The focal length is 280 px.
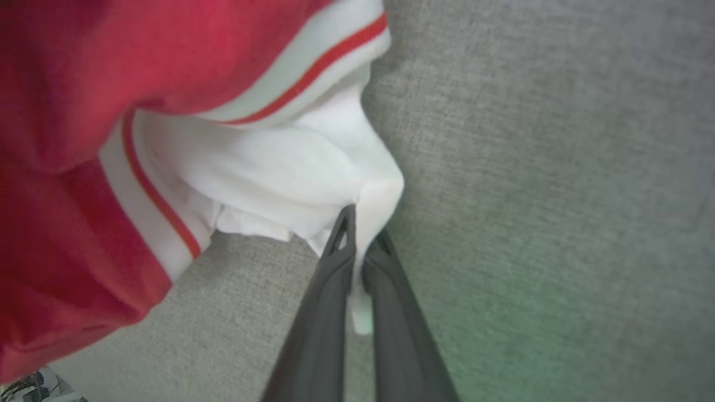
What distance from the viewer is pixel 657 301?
0.068 metres
